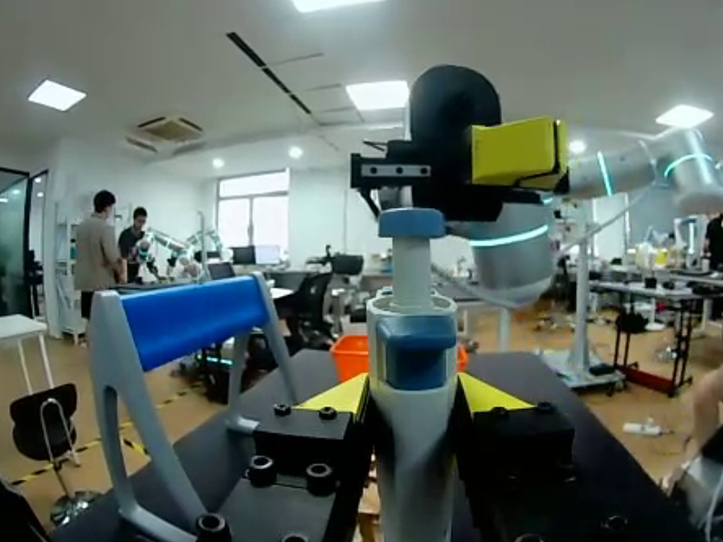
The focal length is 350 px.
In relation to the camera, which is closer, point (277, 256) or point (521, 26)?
point (521, 26)

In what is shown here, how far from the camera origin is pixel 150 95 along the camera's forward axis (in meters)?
2.67

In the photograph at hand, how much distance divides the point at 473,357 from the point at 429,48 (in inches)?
97.68

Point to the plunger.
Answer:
(411, 227)

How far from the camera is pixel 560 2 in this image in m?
1.46

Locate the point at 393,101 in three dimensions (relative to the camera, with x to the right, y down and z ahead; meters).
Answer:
(0.295, -1.780, 3.329)

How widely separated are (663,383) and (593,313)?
123.59 inches

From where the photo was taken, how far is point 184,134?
3893mm

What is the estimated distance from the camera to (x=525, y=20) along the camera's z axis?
5.766ft

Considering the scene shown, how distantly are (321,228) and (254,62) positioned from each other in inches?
134.84

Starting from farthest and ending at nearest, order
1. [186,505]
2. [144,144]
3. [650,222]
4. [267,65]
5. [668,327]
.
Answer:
[650,222] → [144,144] → [668,327] → [267,65] → [186,505]

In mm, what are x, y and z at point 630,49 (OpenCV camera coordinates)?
(2113, -1791, 1711)

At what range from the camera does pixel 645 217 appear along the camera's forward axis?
4550 mm

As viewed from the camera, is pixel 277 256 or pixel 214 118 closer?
pixel 214 118

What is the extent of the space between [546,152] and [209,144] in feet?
16.56

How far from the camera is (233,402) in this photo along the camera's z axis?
0.53 meters

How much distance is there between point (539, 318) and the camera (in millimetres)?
4422

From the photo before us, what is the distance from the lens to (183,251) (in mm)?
2733
